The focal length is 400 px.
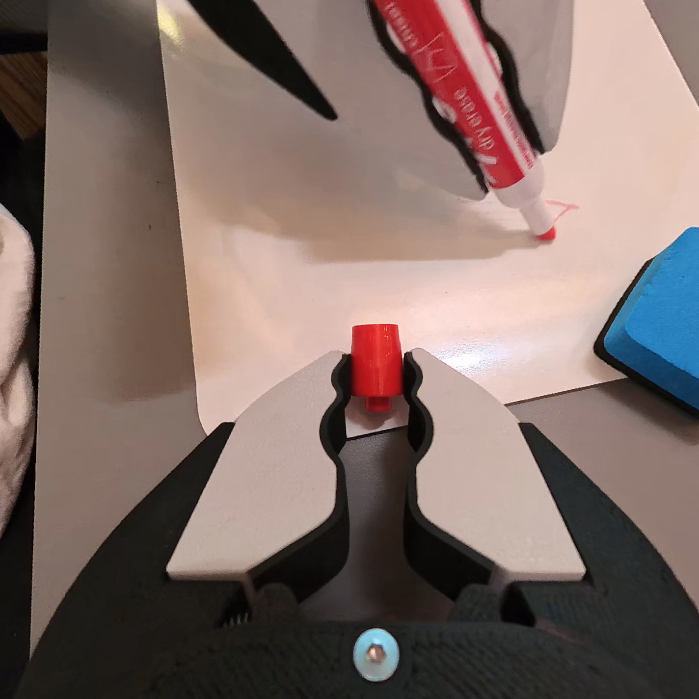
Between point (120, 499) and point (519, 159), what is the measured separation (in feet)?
0.577

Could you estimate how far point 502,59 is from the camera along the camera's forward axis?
0.115 metres

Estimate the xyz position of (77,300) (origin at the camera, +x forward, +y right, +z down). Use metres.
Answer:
(0.170, -0.108, -0.018)

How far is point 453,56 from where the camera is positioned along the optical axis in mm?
104

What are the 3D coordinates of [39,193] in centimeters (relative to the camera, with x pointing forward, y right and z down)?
(29.1, -20.6, -10.2)

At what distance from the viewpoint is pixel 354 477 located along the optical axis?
0.449ft

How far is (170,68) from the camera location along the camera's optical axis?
0.206 metres

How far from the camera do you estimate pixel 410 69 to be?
0.383 feet

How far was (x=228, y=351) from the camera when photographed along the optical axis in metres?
0.156

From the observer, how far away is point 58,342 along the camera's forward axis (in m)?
0.164

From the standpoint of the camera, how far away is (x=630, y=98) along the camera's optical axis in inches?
7.04

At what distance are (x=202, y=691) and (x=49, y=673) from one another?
2.3 cm

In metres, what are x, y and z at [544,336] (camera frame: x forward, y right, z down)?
(0.146, 0.075, -0.004)

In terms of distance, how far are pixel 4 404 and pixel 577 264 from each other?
0.289 metres

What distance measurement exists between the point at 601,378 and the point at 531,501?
0.092 m

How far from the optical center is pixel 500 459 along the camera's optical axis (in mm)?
81
